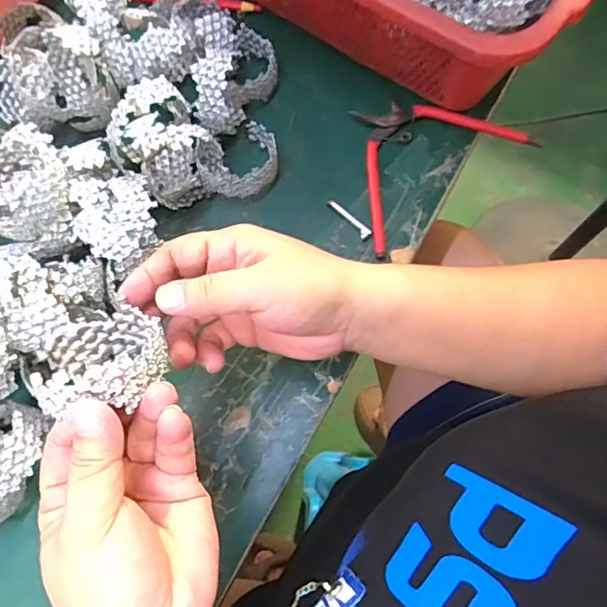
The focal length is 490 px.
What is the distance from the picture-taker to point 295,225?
0.38m

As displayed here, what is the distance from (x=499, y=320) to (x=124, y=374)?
0.20m

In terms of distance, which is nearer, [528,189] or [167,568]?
[167,568]

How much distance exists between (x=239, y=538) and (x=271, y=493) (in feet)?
0.11

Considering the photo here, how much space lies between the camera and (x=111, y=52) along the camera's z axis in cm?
38.3

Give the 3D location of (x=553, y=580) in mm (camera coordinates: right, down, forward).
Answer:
(84, 94, 166)

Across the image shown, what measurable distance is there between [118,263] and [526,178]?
1104mm

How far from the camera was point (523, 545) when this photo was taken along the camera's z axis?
0.590ft

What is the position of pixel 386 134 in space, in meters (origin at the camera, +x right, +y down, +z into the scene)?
(0.067, -0.138, 0.399)

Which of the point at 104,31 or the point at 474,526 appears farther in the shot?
the point at 104,31

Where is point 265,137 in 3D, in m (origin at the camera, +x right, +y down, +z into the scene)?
(-0.030, -0.131, 0.387)

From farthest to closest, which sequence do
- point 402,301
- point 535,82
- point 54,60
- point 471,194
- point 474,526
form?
1. point 471,194
2. point 535,82
3. point 54,60
4. point 402,301
5. point 474,526

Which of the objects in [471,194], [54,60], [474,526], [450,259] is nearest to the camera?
[474,526]

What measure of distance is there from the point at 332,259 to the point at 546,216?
982 mm

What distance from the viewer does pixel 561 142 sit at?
1.15 m

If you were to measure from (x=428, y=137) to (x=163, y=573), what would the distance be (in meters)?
0.35

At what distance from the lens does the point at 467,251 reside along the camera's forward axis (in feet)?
1.63

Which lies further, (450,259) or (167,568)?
(450,259)

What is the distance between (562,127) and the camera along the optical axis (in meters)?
1.13

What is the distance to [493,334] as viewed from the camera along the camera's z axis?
0.27 meters

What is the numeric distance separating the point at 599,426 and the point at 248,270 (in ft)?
0.55

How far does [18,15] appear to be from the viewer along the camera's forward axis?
418 mm

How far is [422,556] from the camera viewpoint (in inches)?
8.01
